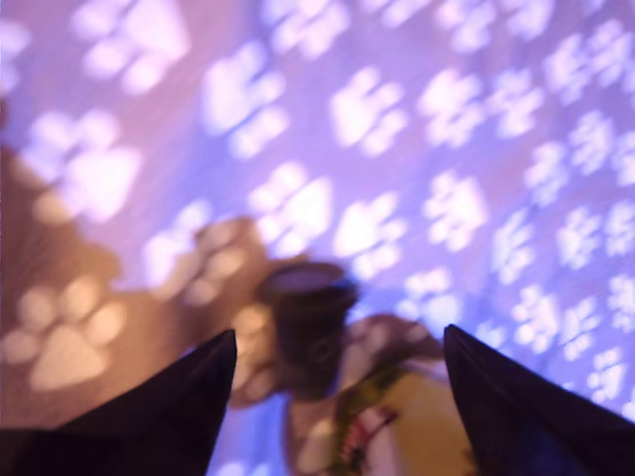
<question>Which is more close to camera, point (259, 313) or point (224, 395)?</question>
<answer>point (224, 395)</answer>
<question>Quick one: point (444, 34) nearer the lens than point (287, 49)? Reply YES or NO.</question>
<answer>NO</answer>
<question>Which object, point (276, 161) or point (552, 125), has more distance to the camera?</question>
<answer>point (552, 125)</answer>
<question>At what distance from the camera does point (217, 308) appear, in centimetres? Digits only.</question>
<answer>15.6</answer>
